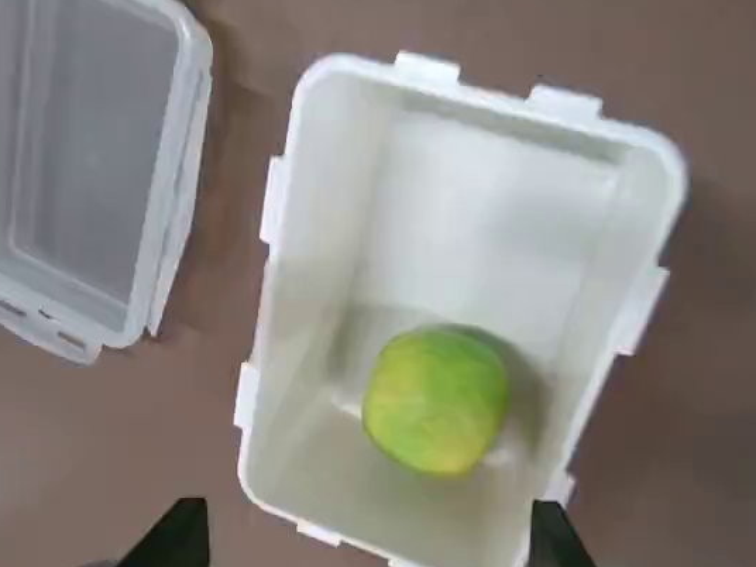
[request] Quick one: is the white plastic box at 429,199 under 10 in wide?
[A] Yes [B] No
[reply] A
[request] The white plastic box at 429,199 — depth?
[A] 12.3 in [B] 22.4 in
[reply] A
